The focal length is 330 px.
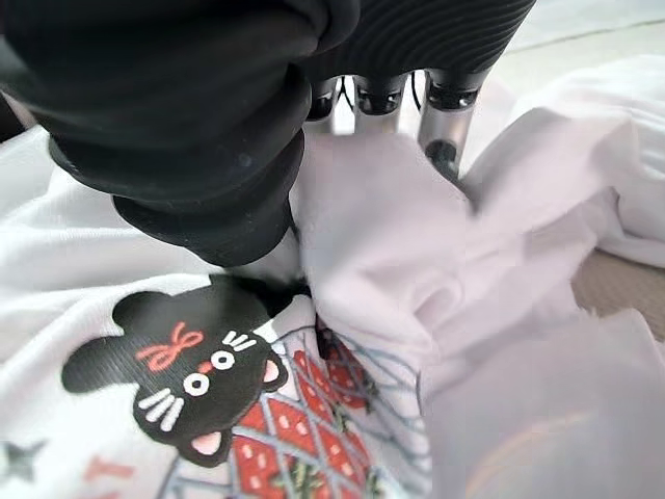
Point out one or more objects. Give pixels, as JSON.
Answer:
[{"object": "white printed garment", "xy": [416, 312]}]

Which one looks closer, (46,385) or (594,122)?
(46,385)

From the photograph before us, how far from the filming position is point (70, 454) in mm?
63

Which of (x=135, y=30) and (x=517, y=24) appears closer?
(x=135, y=30)

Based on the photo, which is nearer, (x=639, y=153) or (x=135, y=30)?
(x=135, y=30)

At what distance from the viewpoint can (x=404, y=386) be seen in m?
0.08

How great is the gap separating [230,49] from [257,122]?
0.036 feet

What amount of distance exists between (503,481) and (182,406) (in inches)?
3.30

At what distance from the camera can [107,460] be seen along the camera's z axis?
0.06 m

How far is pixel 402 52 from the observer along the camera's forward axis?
73 millimetres

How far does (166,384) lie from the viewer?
0.07 meters

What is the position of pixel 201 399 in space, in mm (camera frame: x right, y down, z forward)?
(-24, 27, 68)

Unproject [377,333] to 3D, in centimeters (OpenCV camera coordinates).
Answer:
(1.4, 1.5, 7.5)

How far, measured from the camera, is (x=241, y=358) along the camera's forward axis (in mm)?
71

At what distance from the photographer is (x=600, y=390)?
0.315 ft

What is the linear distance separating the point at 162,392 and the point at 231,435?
17mm

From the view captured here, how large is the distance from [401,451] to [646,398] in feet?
0.25

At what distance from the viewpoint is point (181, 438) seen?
2.56 inches
